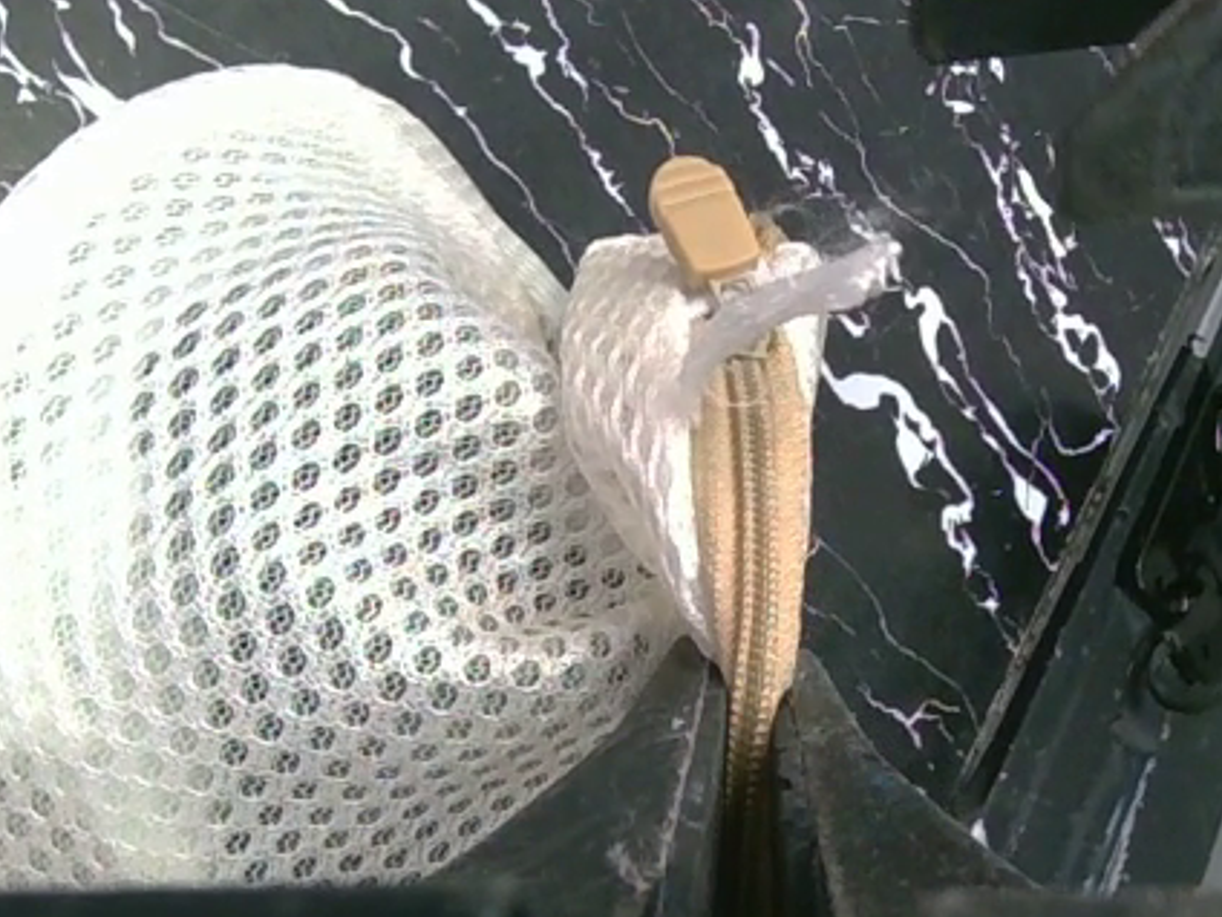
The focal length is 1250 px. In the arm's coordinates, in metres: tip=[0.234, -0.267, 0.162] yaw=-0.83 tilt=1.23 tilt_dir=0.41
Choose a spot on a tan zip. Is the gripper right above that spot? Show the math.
Tan zip: at (750, 439)
Where the gripper would land: (270, 734)
Error right in the image: about -0.019 m, after correcting for the viewing angle (in raw pixels, the point is right of the landing spot)
Error up in the image: about 0.021 m
Image right, in the arm's axes = (cos(yaw), sin(yaw)) = (cos(-0.83), sin(-0.83)) = (0.675, -0.738)
Image up, in the arm's axes = (-sin(yaw), cos(yaw)) = (0.738, 0.675)
Move = error right * image right + error up * image up = -0.019 * (0.675, -0.738) + 0.021 * (0.738, 0.675) = (0.003, 0.028) m
Target = tip + move = (0.234, -0.267) + (0.003, 0.028) = (0.237, -0.239) m
Length of the move = sqrt(0.003^2 + 0.028^2) = 0.028 m
Lined up (within 0.02 m)? 0.028 >= 0.02, so no
